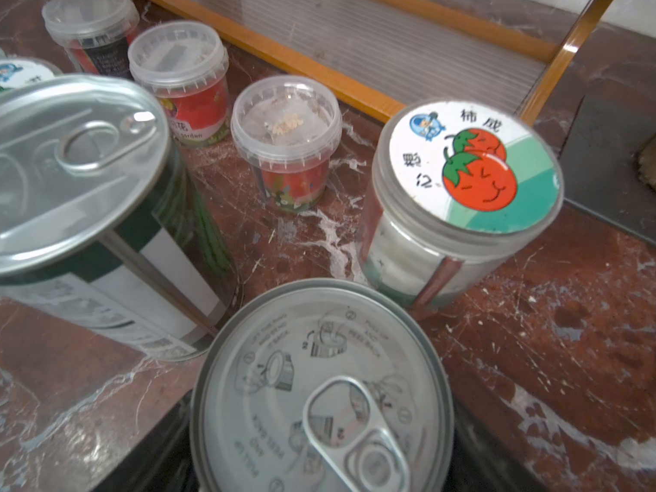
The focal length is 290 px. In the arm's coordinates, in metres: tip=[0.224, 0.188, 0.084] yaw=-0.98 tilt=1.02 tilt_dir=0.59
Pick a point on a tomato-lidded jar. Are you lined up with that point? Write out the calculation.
Tomato-lidded jar: pixel (466, 185)
Where the gripper would land if lowered vertically: (320, 412)
Gap right in the picture ≈ 0.065 m
Gap up in the picture ≈ 0.078 m
Picture right, in the arm's axes = (cos(yaw), sin(yaw)) = (cos(-0.98), sin(-0.98)) = (0.557, -0.830)
Picture up, in the arm's axes = (-sin(yaw), cos(yaw)) = (0.830, 0.557)
Move = gap right × picture right + gap up × picture up = 0.065 × (0.557, -0.830) + 0.078 × (0.830, 0.557) = (0.101, -0.011) m
New position = tip + move = (0.224, 0.188) + (0.101, -0.011) = (0.325, 0.177) m
Distance to move = √(0.101² + (-0.011)²) = 0.102 m
Lined up (within 0.02 m)? 0.102 ≥ 0.02, so no
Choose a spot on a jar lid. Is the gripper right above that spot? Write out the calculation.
Jar lid: pixel (178, 57)
Where the gripper would land if lowered vertically: (320, 412)
Gap right in the picture ≈ -0.105 m
Gap up in the picture ≈ 0.213 m
Picture right, in the arm's axes = (cos(yaw), sin(yaw)) = (cos(-0.98), sin(-0.98)) = (0.557, -0.830)
Picture up, in the arm's axes = (-sin(yaw), cos(yaw)) = (0.830, 0.557)
Move = gap right × picture right + gap up × picture up = -0.105 × (0.557, -0.830) + 0.213 × (0.830, 0.557) = (0.118, 0.206) m
New position = tip + move = (0.224, 0.188) + (0.118, 0.206) = (0.342, 0.394) m
Distance to move = √(0.118² + 0.206²) = 0.237 m
Lined up (within 0.02 m)? 0.237 ≥ 0.02, so no
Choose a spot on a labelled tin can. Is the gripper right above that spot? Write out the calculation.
Labelled tin can: pixel (0, 77)
Where the gripper would land if lowered vertically: (320, 412)
Gap right in the picture ≈ -0.179 m
Gap up in the picture ≈ 0.148 m
Picture right, in the arm's axes = (cos(yaw), sin(yaw)) = (cos(-0.98), sin(-0.98)) = (0.557, -0.830)
Picture up, in the arm's axes = (-sin(yaw), cos(yaw)) = (0.830, 0.557)
Move = gap right × picture right + gap up × picture up = -0.179 × (0.557, -0.830) + 0.148 × (0.830, 0.557) = (0.023, 0.231) m
New position = tip + move = (0.224, 0.188) + (0.023, 0.231) = (0.247, 0.419) m
Distance to move = √(0.023² + 0.231²) = 0.232 m
Lined up (within 0.02 m)? 0.232 ≥ 0.02, so no
